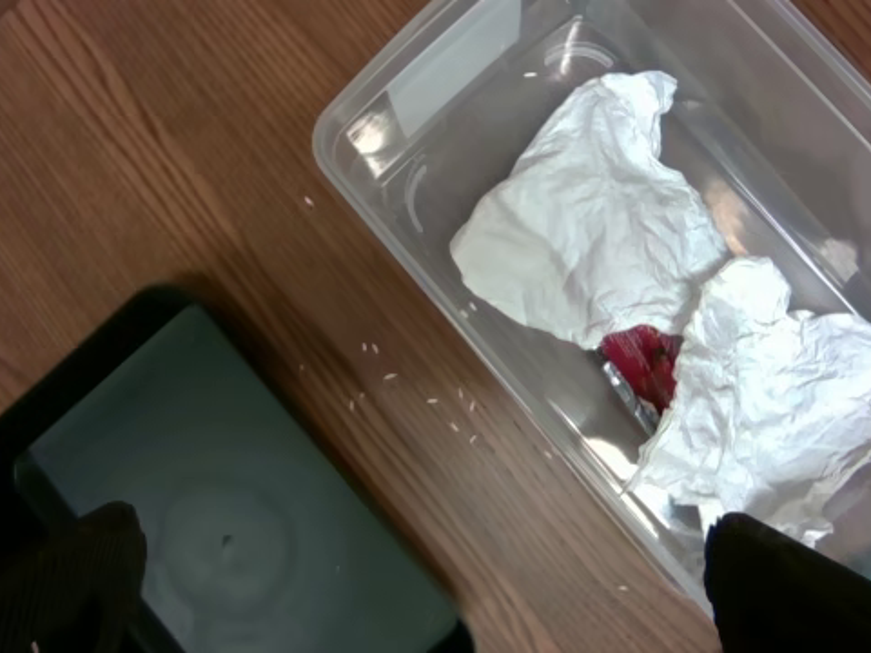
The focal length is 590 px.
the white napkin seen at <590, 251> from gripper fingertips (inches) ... 9.4
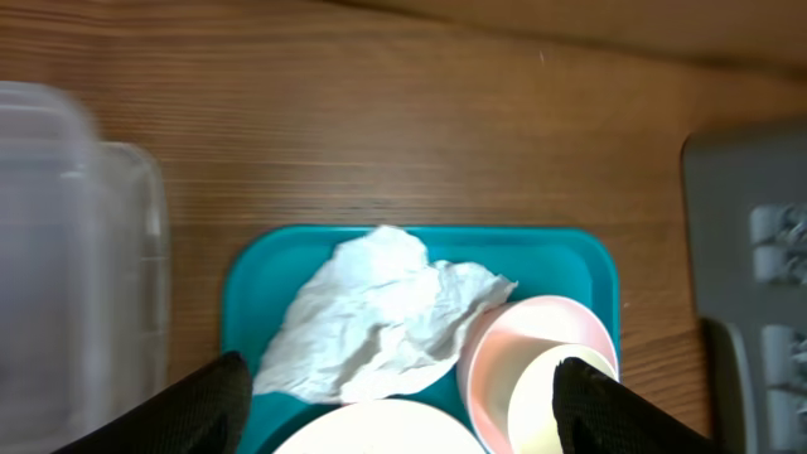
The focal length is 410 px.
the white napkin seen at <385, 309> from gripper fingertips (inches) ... 7.1
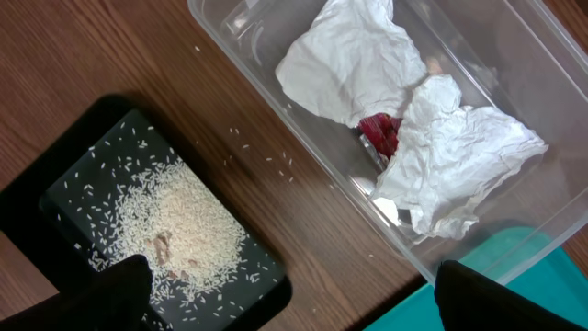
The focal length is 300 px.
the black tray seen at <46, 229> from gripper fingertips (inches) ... 14.4
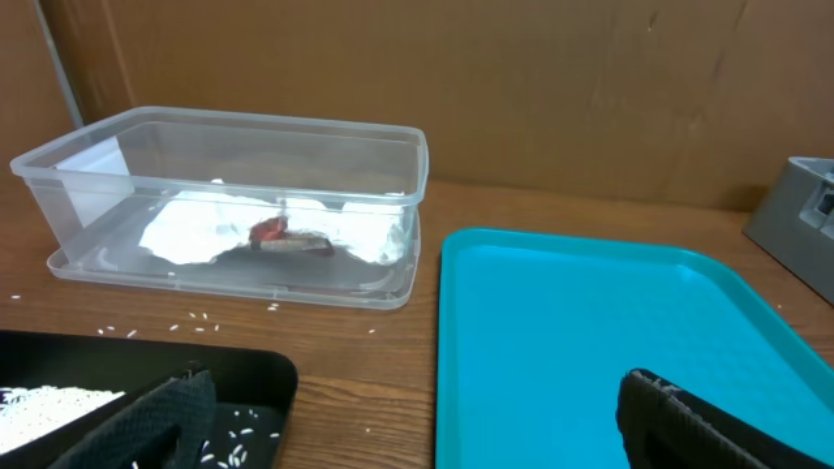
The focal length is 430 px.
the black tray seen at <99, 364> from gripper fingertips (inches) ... 10.3
